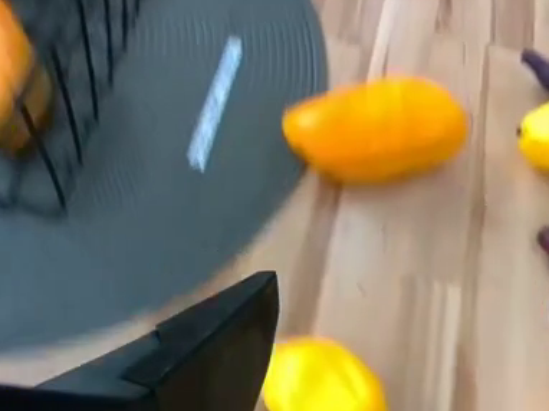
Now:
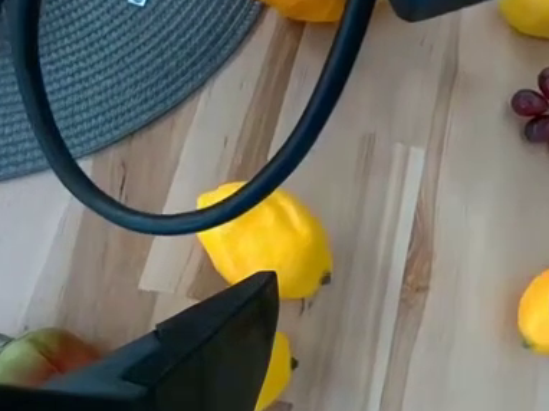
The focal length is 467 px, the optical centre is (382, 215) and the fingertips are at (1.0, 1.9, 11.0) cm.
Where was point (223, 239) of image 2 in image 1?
[289, 403]
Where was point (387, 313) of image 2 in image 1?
out of view
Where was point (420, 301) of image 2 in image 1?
out of view
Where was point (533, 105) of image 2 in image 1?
out of view
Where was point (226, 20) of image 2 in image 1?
[273, 175]
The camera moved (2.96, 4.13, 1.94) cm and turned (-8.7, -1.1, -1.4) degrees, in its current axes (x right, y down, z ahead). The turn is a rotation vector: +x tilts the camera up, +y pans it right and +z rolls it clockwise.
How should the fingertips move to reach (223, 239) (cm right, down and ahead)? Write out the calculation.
Same point in image 1: (289, 403)
Lens distortion: small
With the camera's turn undone = (289, 403) rotated by (8.7, 1.1, 1.4) degrees = (299, 322)
Shift in y = 322 - 239 = 83 px
Pixels from centre = 322 - 215 = 107 px
Depth = (focal length * move down - pixels from centre * move ahead) / shift = (467 * 4.13 - 107 * 1.94) / 83 = (1928.71 - 207.58) / 83 = 1721.13 / 83 = 20.7 cm
Right of the camera = (x - centre x) * depth / focal length = (223 - 382) * 20.7 / 467 = -7.0 cm
Down from the camera = (y - centre y) * depth / focal length = (239 - 215) * 20.7 / 467 = 1.1 cm
From the fingertips = (right, down, depth) - fingertips = (-7.0, 1.1, 20.7) - (1.0, 1.9, 11.0) = (-8.0, -0.8, 9.7) cm
Would closing now pinch that exact spot? no
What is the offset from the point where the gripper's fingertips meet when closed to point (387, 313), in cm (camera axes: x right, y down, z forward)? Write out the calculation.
Same point in image 1: out of view, so can't triangulate
Depth ~ 25.1 cm
Right of the camera = (x - centre x) * depth / focal length = (387 - 382) * 25.1 / 467 = 0.3 cm
Down from the camera = (y - centre y) * depth / focal length = (313 - 215) * 25.1 / 467 = 5.3 cm
From the fingertips = (right, down, depth) - fingertips = (0.3, 5.3, 25.1) - (1.0, 1.9, 11.0) = (-0.7, 3.4, 14.1) cm
Would closing now pinch that exact spot? no
